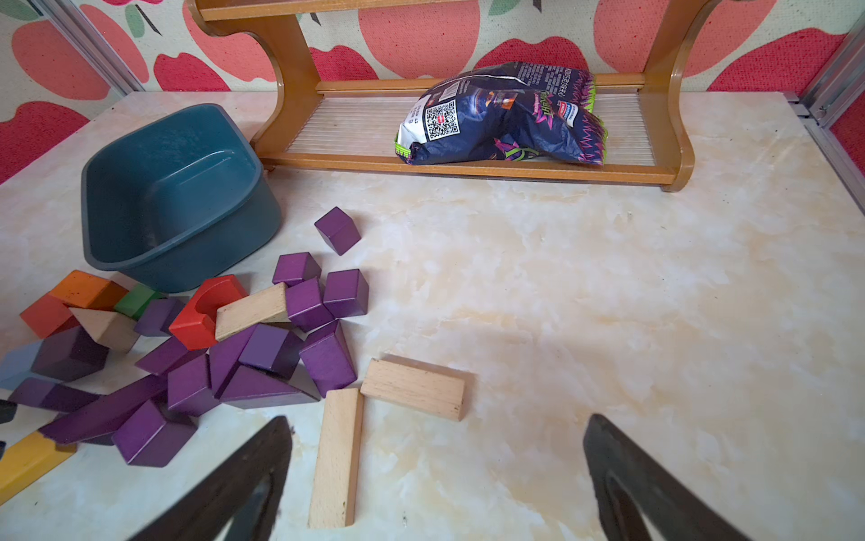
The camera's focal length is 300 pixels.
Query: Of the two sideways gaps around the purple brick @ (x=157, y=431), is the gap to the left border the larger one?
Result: no
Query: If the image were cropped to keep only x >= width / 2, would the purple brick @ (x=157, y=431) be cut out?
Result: yes
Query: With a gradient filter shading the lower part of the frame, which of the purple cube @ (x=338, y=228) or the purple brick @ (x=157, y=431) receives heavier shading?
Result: the purple brick
